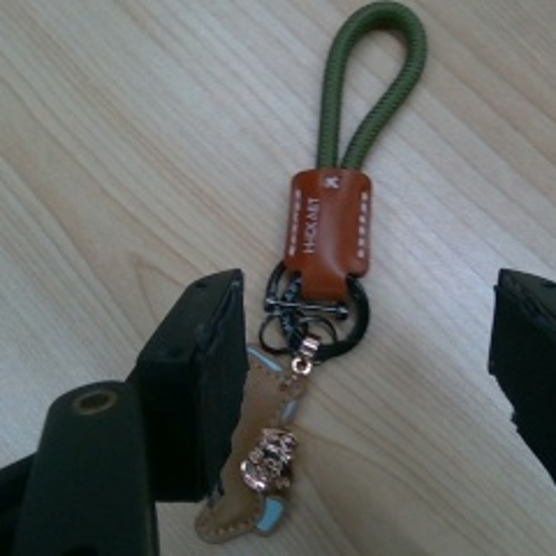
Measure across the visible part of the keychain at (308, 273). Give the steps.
Actual size ≈ 2.7 cm
Edges: (278, 265), (365, 290)
Size in the image = √((365 − 278)² + (290 − 265)²) = 91 px
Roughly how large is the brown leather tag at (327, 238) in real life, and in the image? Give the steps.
Actual size ≈ 3.9 cm
Edges: (327, 170), (327, 300)
Size in the image = 300 − 170 = 130 px
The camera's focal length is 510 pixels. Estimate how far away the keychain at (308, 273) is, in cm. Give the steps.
Depth = focal length × actual size ÷ size in the image = 510 × 2.7 ÷ 91 = 15.1 cm
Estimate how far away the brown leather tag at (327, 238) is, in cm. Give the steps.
Depth = focal length × actual size ÷ size in the image = 510 × 3.9 ÷ 130 = 15.3 cm
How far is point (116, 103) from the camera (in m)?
0.17
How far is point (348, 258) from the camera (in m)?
0.15
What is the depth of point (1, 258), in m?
0.17
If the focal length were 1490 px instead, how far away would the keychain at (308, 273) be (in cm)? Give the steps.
Depth = focal length × actual size ÷ size in the image = 1490 × 2.7 ÷ 91 = 44.2 cm
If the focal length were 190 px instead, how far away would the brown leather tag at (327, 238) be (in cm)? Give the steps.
Depth = focal length × actual size ÷ size in the image = 190 × 3.9 ÷ 130 = 5.7 cm
